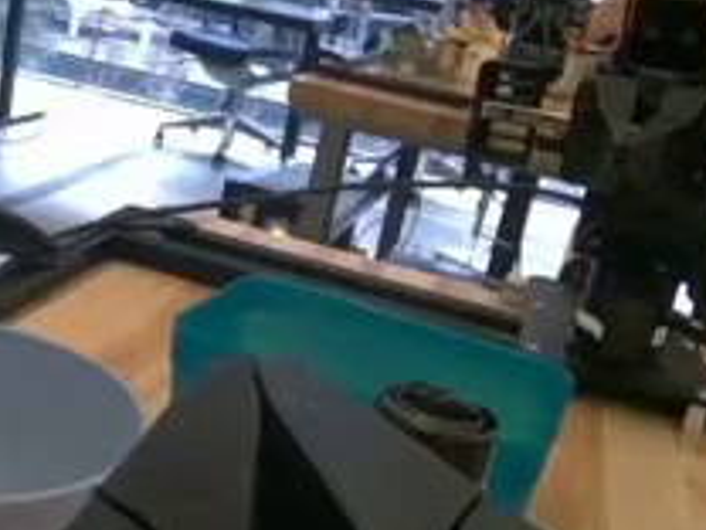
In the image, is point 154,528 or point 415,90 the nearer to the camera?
point 154,528

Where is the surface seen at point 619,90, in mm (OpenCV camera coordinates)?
(135, -91, 598)

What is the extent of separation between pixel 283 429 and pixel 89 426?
0.367 m

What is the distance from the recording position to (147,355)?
2.152 feet

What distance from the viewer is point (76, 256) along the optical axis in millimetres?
754

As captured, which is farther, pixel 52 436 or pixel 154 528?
pixel 52 436

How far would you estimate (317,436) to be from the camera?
0.087 metres

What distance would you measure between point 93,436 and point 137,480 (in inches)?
14.68

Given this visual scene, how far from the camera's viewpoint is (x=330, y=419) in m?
0.091

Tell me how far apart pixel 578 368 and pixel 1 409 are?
0.431m

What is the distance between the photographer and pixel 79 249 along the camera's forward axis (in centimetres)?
76.6

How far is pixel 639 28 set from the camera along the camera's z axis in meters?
0.626

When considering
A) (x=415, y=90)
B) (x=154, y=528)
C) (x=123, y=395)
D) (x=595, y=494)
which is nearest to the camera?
(x=154, y=528)

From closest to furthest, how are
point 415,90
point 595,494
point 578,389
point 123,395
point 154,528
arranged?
1. point 154,528
2. point 123,395
3. point 595,494
4. point 578,389
5. point 415,90

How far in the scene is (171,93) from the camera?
476.0 cm

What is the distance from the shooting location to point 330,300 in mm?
605

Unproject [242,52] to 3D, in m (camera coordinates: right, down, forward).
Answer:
(-0.449, -0.846, 4.358)

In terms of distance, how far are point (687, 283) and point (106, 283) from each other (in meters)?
0.387

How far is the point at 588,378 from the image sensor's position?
0.768 meters

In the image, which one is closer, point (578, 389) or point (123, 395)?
point (123, 395)

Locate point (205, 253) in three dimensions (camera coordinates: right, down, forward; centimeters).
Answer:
(-11.4, -0.9, 83.2)

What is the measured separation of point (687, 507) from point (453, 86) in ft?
5.085
